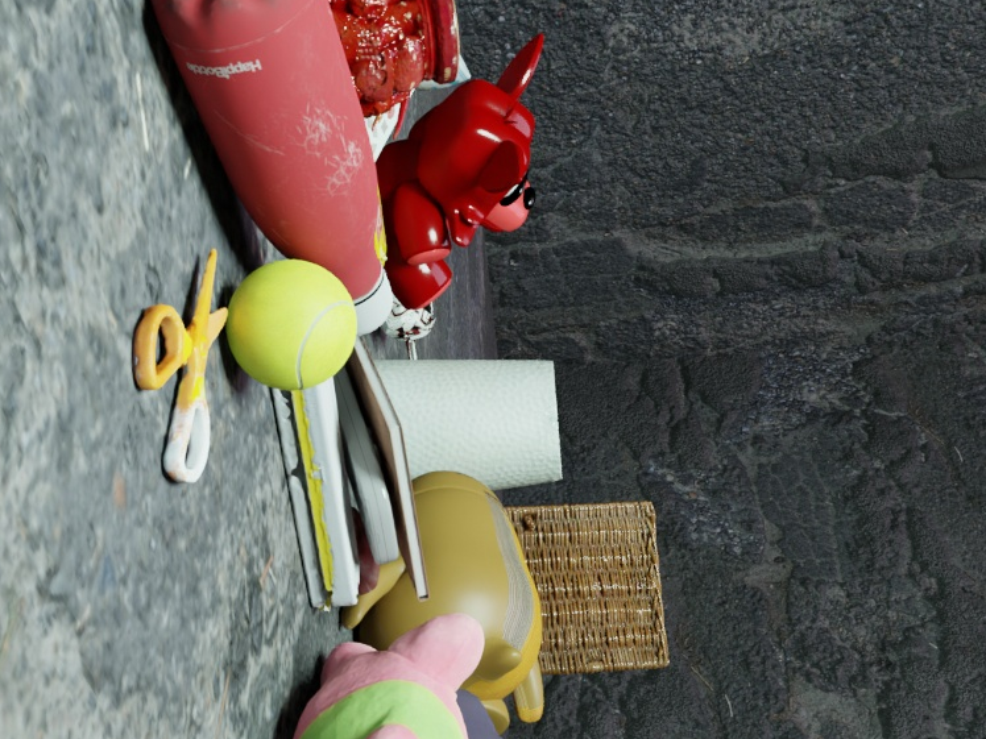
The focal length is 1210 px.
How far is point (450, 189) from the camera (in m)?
0.900
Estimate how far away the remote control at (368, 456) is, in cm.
80.5
